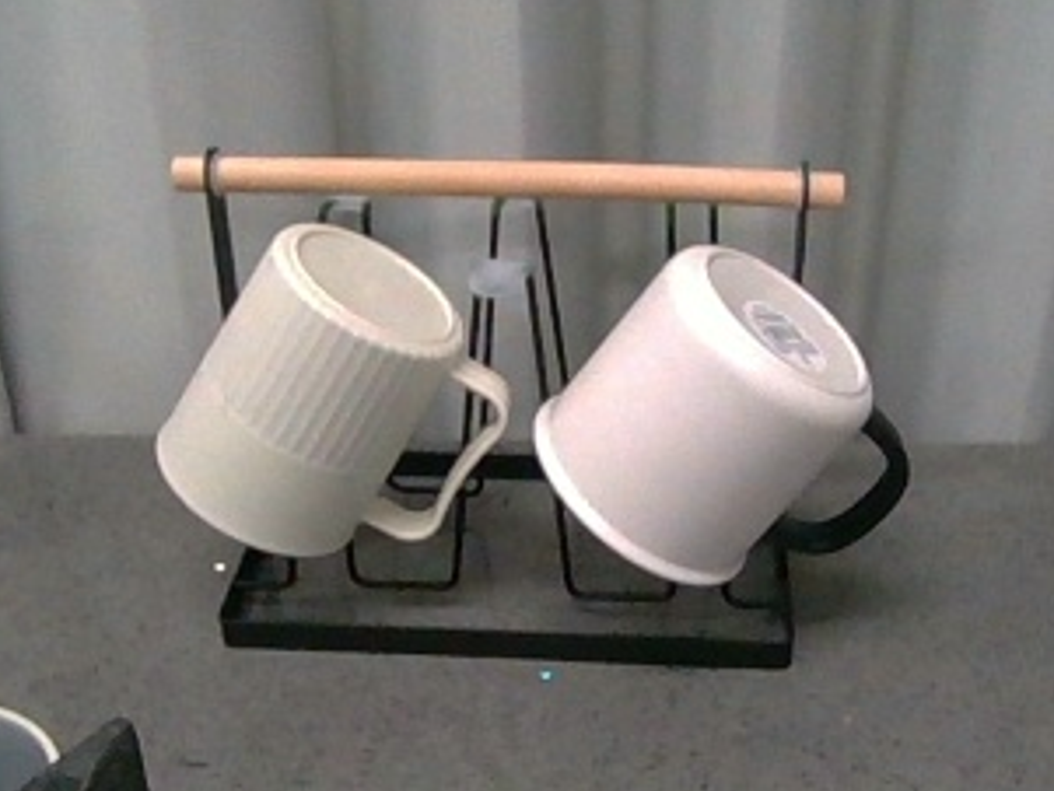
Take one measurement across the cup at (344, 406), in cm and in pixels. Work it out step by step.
Physical size: about 11.6 cm
Opposite edges: (257, 549), (426, 275)
Size in the image = sqrt((426 - 257)^2 + (549 - 275)^2) = 322 px
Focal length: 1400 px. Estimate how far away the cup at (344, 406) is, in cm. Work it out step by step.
Distance from the camera = focal length * physical size / size in the image = 1400 * 11.6 / 322 = 50.4 cm
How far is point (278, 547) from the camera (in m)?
0.502
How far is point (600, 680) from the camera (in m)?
0.538
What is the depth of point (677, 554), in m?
0.482
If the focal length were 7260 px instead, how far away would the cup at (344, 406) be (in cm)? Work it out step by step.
Distance from the camera = focal length * physical size / size in the image = 7260 * 11.6 / 322 = 261.5 cm
